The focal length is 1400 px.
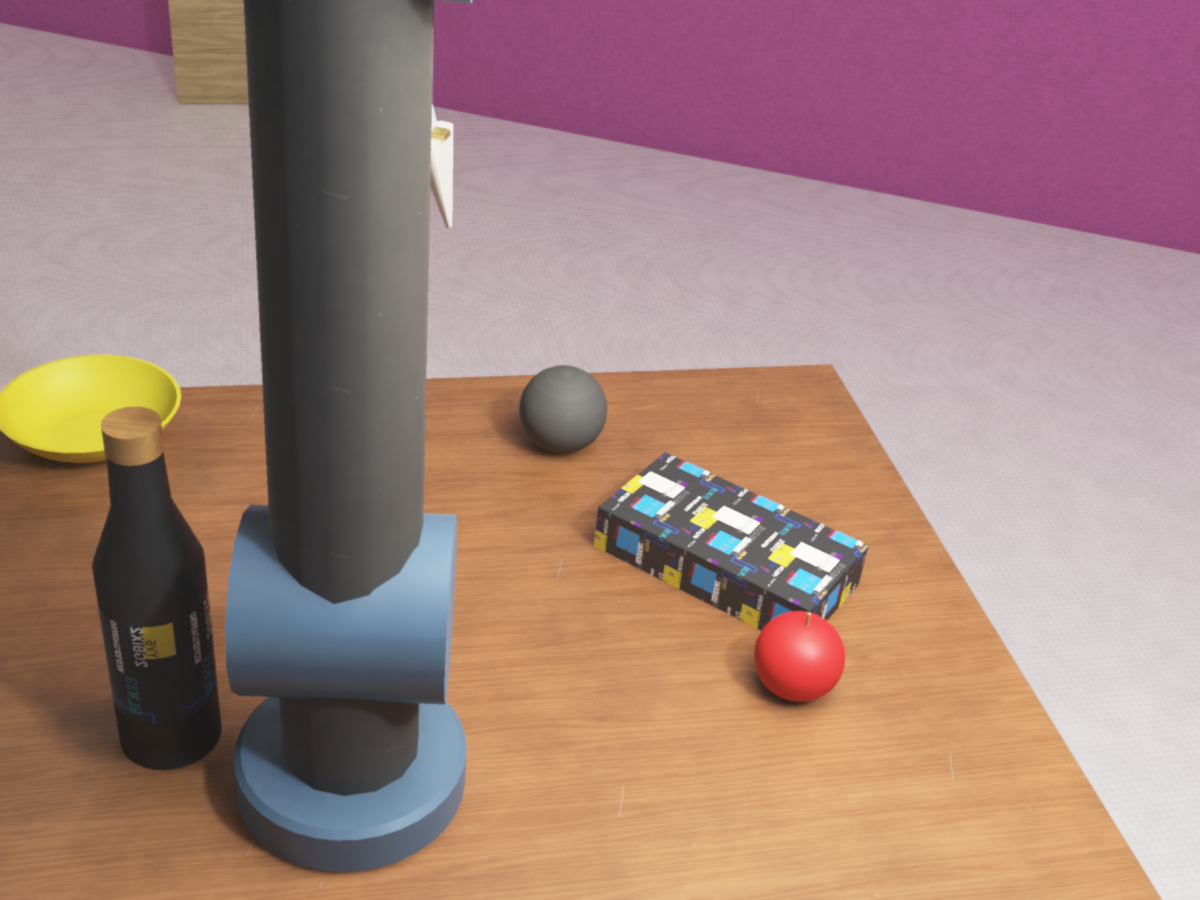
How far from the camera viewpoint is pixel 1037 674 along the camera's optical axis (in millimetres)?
2018

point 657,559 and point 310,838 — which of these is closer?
point 310,838

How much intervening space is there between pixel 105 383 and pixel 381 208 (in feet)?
2.022

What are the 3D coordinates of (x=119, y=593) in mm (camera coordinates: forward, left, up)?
(759, 260, -78)

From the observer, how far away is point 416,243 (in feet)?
2.072

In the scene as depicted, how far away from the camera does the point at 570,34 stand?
334.9 cm

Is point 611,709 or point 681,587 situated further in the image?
point 681,587

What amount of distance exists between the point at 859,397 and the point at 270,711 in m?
1.896

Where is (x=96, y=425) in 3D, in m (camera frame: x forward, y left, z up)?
(1.108, 0.397, 0.019)

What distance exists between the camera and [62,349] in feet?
8.182

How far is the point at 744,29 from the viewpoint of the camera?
3.228m

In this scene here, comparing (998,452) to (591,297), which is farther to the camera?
(591,297)

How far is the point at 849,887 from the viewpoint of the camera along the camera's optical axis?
0.810 metres

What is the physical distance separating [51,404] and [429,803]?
52.6 centimetres

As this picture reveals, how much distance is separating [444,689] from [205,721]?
0.624ft

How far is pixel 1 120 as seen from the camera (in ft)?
10.696

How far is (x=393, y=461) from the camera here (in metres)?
0.678
